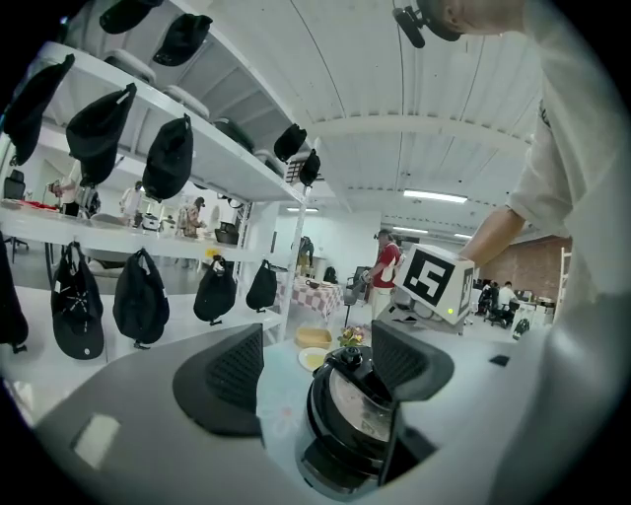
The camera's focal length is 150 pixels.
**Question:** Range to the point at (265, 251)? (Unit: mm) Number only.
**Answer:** 1394

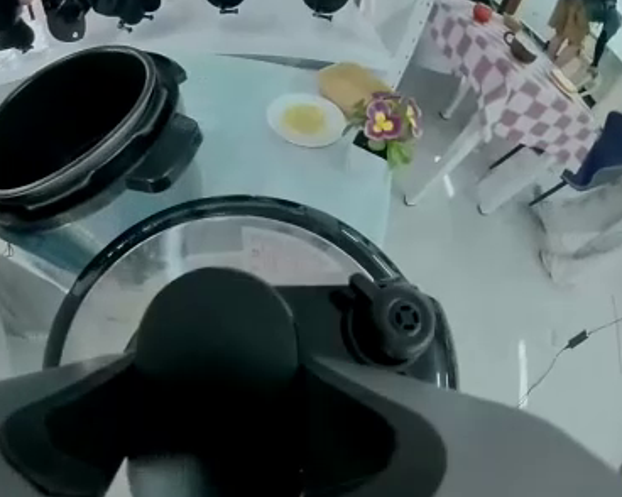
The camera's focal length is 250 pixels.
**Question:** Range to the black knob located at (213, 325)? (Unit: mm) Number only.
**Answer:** 91

